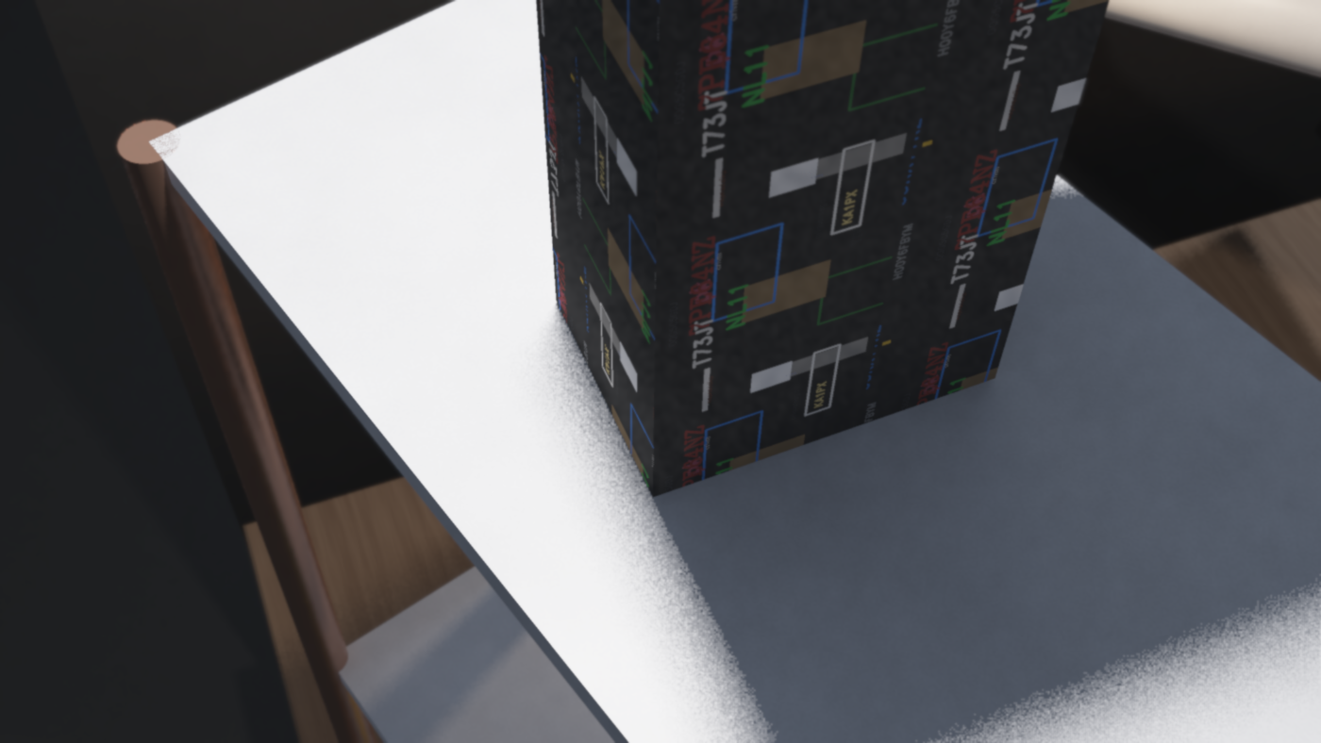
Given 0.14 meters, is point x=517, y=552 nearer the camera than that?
no
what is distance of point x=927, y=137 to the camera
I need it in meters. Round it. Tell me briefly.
The distance between the lens and point x=927, y=137 is 0.28 meters.
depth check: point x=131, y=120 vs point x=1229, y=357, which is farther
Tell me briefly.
Measured from the camera, the farther of point x=131, y=120 and point x=1229, y=357 is point x=131, y=120.
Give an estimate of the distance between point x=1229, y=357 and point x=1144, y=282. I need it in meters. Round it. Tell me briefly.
The direct distance between point x=1229, y=357 and point x=1144, y=282 works out to 0.03 meters.
